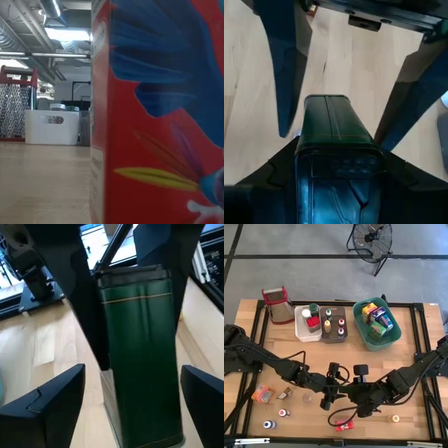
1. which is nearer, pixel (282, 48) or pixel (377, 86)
pixel (282, 48)
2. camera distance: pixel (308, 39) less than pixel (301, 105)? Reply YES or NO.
YES
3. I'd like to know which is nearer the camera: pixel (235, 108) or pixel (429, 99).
pixel (429, 99)
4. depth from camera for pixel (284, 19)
around 9.2 centimeters
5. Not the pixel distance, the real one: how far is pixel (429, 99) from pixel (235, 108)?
around 26.9 centimeters
